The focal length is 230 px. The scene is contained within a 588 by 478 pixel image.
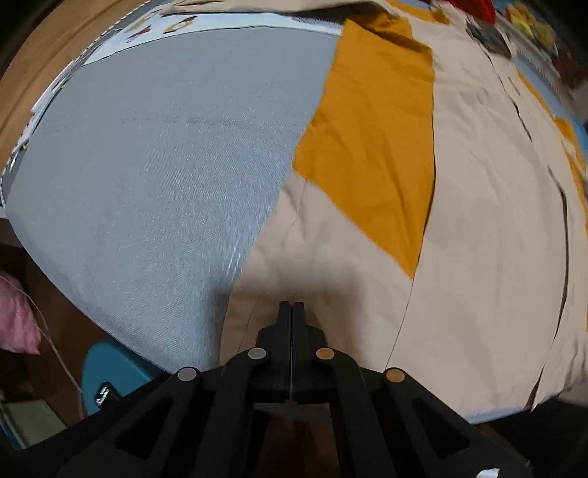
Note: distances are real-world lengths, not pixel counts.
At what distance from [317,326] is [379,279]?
0.141 feet

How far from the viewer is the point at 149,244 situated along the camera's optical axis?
0.13 metres

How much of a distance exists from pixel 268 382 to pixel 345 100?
16.5cm

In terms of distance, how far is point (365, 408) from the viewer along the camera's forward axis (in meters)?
0.05

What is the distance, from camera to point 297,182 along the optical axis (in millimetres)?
132

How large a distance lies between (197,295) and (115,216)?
96mm

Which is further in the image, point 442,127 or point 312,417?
point 442,127

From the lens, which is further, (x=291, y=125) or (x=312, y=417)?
(x=291, y=125)

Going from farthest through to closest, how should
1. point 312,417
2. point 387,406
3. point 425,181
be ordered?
point 425,181
point 312,417
point 387,406

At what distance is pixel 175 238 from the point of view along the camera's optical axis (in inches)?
5.06

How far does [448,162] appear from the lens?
12.9cm

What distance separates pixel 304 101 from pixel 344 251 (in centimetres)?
12.1

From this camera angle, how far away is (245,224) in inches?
5.10

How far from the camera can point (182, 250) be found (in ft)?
0.42

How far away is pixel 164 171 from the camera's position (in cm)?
13.8

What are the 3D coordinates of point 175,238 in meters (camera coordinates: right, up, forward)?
(-0.073, 0.007, 0.129)

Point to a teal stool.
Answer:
(114, 379)

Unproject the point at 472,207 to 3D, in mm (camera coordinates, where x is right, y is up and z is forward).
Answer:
(128, 30, 121)
